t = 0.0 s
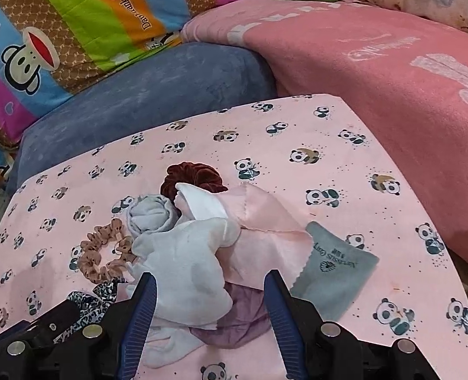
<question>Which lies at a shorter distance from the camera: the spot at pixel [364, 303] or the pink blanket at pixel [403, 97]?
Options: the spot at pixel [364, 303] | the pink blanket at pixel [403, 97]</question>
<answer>the spot at pixel [364, 303]</answer>
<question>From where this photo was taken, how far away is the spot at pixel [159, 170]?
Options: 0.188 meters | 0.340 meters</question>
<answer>0.340 meters</answer>
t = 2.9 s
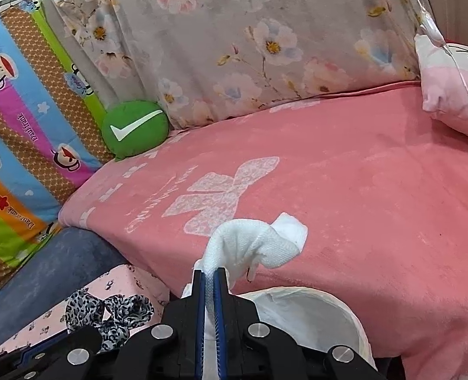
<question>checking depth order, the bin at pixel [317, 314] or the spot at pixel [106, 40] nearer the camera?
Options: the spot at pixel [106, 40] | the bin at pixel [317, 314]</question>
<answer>the bin at pixel [317, 314]</answer>
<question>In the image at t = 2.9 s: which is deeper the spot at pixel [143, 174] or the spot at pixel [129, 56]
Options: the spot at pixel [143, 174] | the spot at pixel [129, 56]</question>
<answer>the spot at pixel [129, 56]</answer>
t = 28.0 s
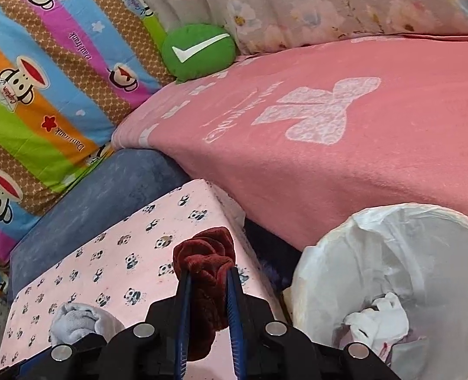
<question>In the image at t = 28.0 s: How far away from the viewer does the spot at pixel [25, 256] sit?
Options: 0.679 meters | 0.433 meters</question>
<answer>0.679 meters</answer>
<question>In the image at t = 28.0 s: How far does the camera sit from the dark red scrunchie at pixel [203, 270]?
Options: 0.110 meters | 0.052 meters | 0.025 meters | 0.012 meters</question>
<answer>0.110 meters</answer>
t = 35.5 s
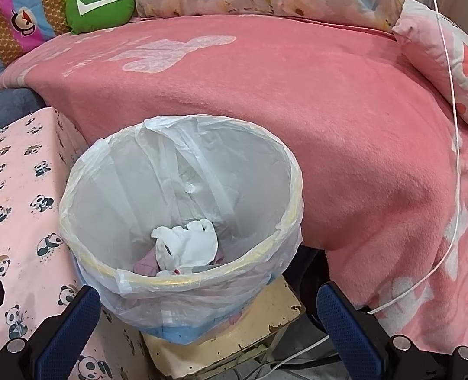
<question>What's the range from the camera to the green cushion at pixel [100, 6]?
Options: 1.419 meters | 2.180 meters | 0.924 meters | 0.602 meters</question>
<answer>0.924 meters</answer>
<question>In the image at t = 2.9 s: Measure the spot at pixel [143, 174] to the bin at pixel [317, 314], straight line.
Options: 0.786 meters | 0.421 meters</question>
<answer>0.786 meters</answer>
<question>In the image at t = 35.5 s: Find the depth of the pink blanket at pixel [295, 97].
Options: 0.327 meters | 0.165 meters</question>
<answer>0.327 meters</answer>
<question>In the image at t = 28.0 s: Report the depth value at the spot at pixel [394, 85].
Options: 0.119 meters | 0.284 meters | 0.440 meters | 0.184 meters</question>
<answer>0.440 meters</answer>
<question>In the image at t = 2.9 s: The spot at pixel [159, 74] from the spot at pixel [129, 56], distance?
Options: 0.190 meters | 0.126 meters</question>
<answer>0.190 meters</answer>
